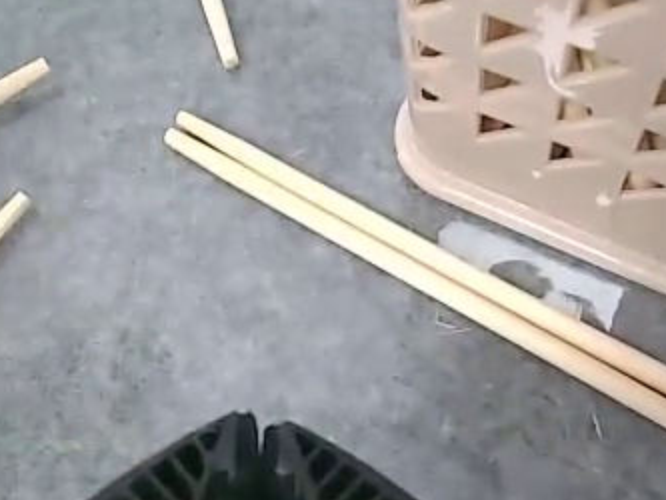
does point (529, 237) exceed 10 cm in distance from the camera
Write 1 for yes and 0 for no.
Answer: 1
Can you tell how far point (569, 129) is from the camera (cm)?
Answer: ~17.4 cm.
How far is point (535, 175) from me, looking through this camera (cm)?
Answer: ~19.5 cm.
